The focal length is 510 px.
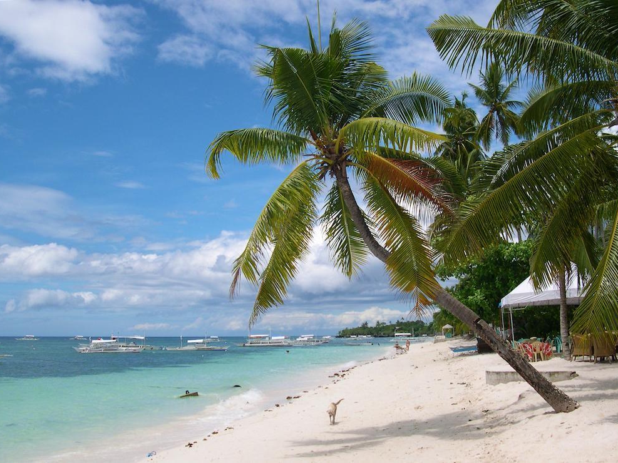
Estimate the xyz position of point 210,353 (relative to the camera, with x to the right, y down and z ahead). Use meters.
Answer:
(-13.52, 16.74, 69.45)

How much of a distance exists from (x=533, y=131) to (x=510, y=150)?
5.28 ft

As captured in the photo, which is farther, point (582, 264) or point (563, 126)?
point (582, 264)

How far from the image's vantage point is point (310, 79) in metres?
7.72

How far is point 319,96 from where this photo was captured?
7.78 meters

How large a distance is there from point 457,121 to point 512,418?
4.86m

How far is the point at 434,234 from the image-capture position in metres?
7.86

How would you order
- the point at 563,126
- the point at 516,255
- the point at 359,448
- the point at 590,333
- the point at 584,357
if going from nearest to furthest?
the point at 590,333, the point at 563,126, the point at 359,448, the point at 584,357, the point at 516,255

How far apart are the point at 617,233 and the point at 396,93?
434cm

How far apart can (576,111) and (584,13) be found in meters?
1.45

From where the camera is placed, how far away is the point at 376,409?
11970 mm

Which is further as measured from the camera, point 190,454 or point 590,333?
point 190,454

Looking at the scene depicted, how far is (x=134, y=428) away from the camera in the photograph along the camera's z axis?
15.3m

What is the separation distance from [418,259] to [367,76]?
343 centimetres

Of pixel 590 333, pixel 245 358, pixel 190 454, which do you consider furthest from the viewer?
pixel 245 358

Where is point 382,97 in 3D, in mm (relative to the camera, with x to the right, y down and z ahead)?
(1229, -2241, 8481)

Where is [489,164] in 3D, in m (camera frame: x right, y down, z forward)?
(2.60, -0.96, 7.25)

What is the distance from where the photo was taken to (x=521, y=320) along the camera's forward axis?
2416cm

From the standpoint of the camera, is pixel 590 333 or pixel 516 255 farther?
pixel 516 255

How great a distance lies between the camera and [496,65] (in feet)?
23.8

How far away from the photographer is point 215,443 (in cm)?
1103

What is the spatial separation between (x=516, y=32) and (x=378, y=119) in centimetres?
219

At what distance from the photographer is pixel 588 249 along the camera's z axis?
8.63 m
